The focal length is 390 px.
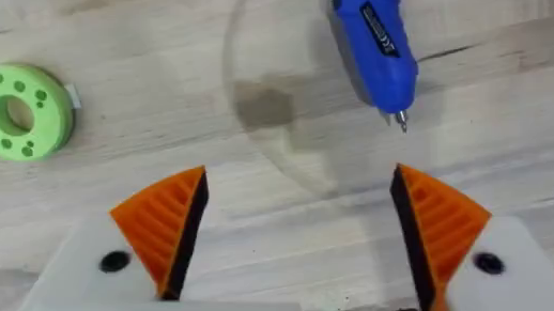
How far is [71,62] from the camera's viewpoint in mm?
366

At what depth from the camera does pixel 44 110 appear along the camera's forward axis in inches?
14.14

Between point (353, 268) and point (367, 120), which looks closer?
point (367, 120)

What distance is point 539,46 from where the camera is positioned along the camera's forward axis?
35.1 centimetres

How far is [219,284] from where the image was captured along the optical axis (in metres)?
0.437

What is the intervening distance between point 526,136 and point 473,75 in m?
0.086

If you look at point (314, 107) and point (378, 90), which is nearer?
point (378, 90)

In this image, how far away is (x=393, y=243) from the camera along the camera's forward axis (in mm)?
417

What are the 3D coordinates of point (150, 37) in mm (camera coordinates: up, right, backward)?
(106, -114, -358)

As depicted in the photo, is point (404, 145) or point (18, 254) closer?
point (404, 145)

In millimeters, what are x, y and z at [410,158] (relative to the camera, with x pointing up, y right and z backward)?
(-3, 133, -387)

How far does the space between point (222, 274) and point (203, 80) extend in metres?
0.211

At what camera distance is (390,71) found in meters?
0.318

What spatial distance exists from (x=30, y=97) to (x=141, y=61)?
0.333 ft

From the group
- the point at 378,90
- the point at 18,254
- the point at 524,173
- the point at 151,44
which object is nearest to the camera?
the point at 378,90

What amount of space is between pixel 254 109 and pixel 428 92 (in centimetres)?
16.6

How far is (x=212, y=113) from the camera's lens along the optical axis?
0.378 metres

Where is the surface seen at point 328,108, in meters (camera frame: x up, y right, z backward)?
(0.045, 0.050, -0.373)

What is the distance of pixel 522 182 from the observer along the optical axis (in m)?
0.392

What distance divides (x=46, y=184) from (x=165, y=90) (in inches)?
6.30

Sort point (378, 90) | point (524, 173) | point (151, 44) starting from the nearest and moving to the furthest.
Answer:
point (378, 90) → point (151, 44) → point (524, 173)

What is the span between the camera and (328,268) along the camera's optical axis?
0.428 m
